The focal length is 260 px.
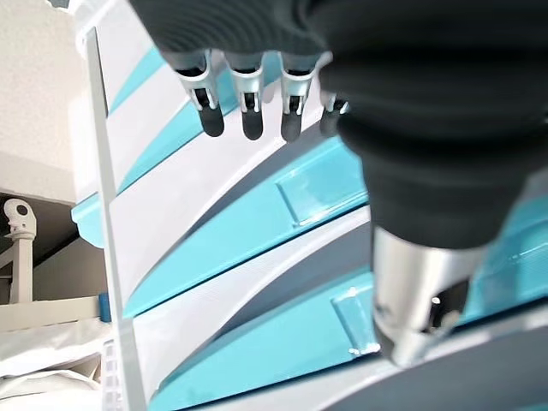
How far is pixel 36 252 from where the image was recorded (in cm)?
116.6

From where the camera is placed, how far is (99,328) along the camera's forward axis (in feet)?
3.224

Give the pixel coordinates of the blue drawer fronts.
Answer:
[256,223]

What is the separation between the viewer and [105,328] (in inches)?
39.47

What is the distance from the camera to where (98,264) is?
3.732 feet
